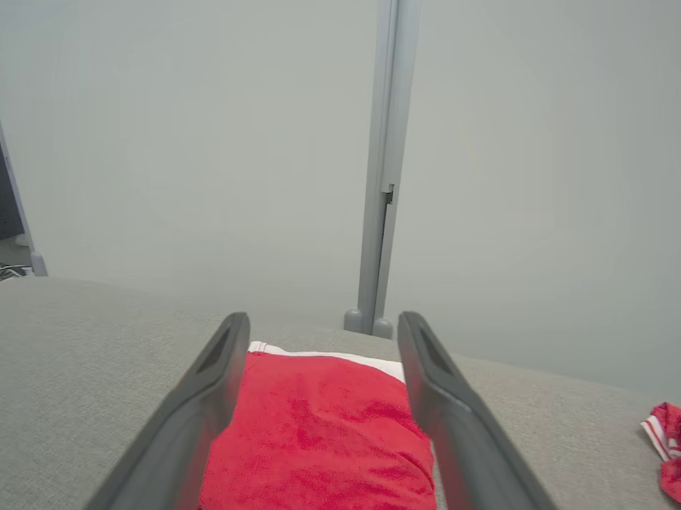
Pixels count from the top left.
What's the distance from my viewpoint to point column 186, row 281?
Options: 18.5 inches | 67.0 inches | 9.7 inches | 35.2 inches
35.2 inches
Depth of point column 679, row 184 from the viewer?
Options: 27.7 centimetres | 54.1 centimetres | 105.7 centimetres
54.1 centimetres
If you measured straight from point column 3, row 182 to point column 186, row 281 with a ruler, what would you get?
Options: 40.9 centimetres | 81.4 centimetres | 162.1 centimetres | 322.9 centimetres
162.1 centimetres
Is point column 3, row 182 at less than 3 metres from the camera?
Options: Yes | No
Yes
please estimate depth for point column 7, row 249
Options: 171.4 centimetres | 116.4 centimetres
171.4 centimetres
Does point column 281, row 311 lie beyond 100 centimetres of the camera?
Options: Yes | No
No
